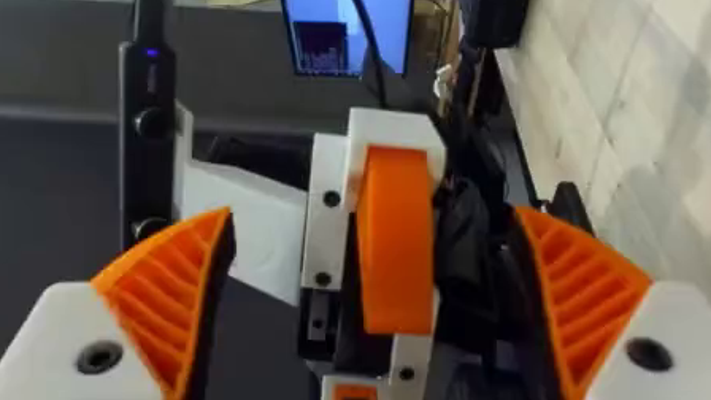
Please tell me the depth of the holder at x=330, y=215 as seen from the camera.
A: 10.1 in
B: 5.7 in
A
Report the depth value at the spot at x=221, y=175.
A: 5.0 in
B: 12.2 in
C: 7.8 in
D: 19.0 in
B
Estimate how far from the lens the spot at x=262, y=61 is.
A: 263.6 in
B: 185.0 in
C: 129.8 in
C
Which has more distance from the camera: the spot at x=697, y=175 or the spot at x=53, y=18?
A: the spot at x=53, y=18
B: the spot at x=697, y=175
A
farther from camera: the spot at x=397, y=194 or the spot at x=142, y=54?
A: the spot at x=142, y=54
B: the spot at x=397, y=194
A
